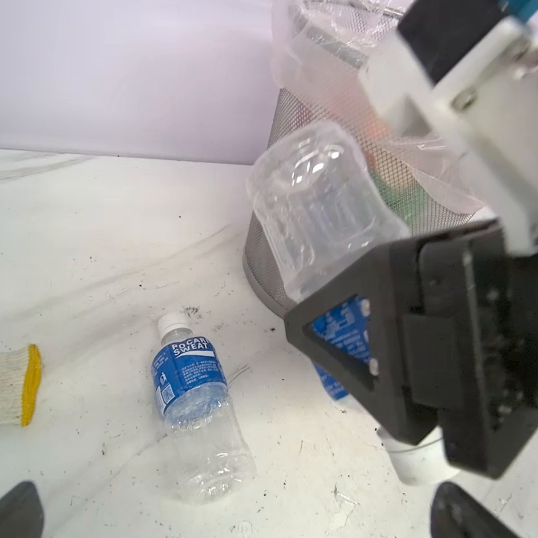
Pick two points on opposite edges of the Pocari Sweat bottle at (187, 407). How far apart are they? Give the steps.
Actual size: about 6.1 cm
Edges: (162, 416), (228, 394)
Apparent size = sqrt((228 - 162)^2 + (416 - 394)^2) = 70 px
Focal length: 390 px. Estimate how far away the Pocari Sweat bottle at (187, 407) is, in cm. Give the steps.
Depth = focal length * actual size / apparent size = 390 * 6.1 / 70 = 34.0 cm
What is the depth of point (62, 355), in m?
0.383
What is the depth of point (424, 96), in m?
0.133
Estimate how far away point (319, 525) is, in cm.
33.4
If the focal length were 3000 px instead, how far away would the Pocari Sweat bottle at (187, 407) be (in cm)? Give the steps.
Depth = focal length * actual size / apparent size = 3000 * 6.1 / 70 = 261.4 cm
